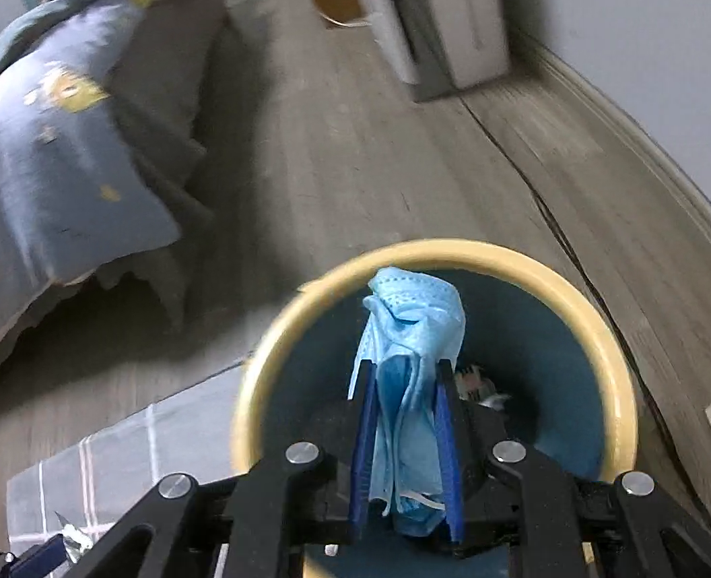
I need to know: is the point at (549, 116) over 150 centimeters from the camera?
No.

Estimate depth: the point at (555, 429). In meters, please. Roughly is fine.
0.33 meters.

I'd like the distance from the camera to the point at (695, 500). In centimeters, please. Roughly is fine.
31 centimeters.

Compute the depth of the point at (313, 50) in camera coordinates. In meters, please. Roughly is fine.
1.16 meters.

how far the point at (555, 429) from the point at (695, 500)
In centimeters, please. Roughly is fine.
23 centimeters.

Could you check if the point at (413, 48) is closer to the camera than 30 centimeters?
No.

